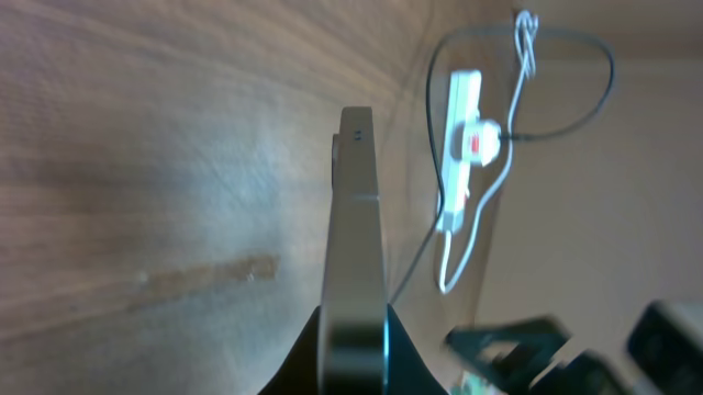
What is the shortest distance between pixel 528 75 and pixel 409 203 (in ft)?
1.953

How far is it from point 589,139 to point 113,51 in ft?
2.899

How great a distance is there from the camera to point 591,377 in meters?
0.215

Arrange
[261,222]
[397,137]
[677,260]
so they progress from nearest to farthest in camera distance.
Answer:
[261,222] → [397,137] → [677,260]

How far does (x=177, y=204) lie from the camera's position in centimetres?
16.3

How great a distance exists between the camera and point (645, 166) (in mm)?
719

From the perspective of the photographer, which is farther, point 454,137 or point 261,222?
point 454,137

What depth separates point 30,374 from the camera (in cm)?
12.7

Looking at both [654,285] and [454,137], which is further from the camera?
[654,285]

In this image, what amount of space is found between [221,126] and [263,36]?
0.178 ft

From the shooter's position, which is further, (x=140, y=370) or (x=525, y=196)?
(x=525, y=196)

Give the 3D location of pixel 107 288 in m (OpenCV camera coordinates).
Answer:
(-0.100, 0.037, 0.144)

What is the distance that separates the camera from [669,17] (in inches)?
23.36

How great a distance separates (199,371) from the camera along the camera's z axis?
191 millimetres

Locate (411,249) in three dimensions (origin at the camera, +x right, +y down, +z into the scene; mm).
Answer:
(70, 61, 425)

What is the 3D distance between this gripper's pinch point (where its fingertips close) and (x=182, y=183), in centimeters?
11.1

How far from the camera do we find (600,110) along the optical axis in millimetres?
762

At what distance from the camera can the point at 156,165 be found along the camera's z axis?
15.2 centimetres

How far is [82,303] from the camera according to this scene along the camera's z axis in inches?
5.40

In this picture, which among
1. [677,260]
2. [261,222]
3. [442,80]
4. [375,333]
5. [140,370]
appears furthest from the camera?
[677,260]

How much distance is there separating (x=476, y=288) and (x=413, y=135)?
0.569 m

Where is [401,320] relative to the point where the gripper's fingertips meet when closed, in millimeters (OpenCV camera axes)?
(62, 119, 346)

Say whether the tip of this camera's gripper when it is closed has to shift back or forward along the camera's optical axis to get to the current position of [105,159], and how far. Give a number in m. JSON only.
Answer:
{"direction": "forward", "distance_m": 0.040}

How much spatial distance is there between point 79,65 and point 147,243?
0.073m

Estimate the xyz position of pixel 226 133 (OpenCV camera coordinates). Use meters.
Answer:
(-0.063, -0.033, 0.179)

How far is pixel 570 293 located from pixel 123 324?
0.868m

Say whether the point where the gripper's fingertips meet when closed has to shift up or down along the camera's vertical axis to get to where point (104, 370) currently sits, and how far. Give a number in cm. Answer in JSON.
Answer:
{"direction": "down", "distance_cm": 3.9}
